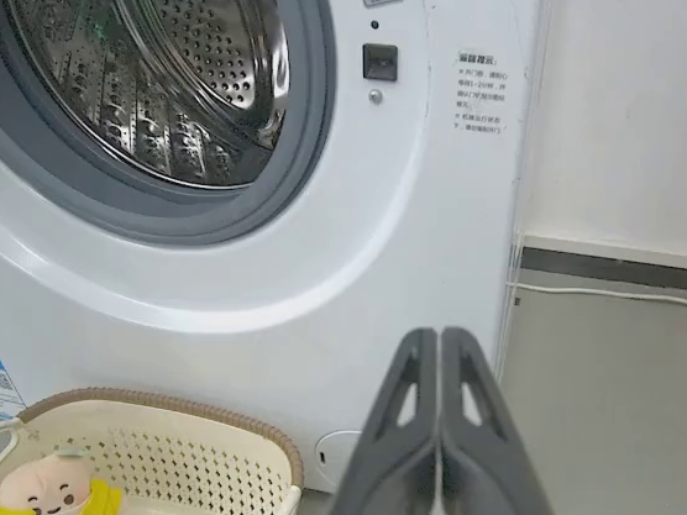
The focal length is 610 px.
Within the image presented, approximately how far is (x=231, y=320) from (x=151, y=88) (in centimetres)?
21.5

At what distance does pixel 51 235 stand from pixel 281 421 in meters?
0.268

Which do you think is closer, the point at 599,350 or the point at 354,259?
the point at 354,259

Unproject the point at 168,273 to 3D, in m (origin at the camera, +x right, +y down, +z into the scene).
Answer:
(-0.153, 0.015, 0.558)

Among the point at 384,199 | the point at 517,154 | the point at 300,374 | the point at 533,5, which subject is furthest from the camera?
the point at 300,374

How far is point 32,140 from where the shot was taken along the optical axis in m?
0.552

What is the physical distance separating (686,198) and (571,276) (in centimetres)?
21.8

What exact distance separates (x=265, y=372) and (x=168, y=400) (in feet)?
0.388

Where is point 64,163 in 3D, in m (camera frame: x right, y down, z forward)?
(-0.237, -0.079, 0.560)

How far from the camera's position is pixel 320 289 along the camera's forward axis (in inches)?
19.63

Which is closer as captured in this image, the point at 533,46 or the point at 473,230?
the point at 533,46

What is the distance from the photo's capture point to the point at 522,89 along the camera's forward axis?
1.154 feet

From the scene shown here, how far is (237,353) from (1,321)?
26.6 cm

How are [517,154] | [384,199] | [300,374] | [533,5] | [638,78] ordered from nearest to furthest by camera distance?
[533,5] < [517,154] < [384,199] < [300,374] < [638,78]

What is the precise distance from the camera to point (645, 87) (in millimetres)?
805

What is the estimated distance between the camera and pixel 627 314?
90.2 cm

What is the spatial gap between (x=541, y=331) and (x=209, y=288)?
54.1cm

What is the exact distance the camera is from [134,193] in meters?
0.564

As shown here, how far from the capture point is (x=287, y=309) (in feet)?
1.697

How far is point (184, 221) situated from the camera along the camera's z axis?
0.521 metres

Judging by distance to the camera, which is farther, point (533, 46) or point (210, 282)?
point (210, 282)

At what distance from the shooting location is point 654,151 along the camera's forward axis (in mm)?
840

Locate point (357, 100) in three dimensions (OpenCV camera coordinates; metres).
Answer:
(0.010, -0.103, 0.413)
